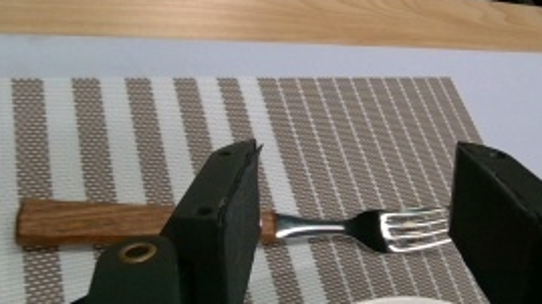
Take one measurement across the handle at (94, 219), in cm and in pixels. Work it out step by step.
Actual size ≈ 1.5 cm
Opposite edges: (94, 204), (94, 242)
Size in the image = 242 − 204 = 38 px
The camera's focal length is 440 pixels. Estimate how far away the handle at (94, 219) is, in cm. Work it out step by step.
Depth = focal length × actual size / size in the image = 440 × 1.5 / 38 = 17.4 cm
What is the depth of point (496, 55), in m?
0.360
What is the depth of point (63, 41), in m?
0.208
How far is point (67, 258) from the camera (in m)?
0.166
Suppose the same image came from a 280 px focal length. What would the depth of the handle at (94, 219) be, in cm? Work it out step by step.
Depth = focal length × actual size / size in the image = 280 × 1.5 / 38 = 11.1 cm
